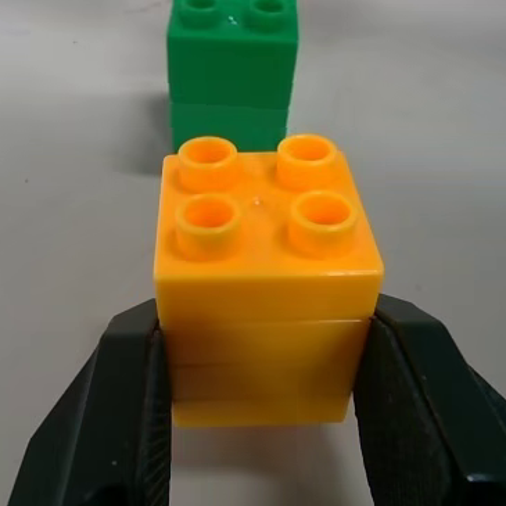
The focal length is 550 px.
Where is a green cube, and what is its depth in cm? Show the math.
Location: (233, 18)
Edges: (168, 34), (297, 34)
Size in the image = 297 − 168 = 129 px
True size ≈ 2.9 cm
Depth = focal length × true size / size in the image = 550 × 2.9 / 129 = 12.4 cm
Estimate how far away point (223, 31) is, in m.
0.122
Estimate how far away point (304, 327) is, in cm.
8.3
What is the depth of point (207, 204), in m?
0.084
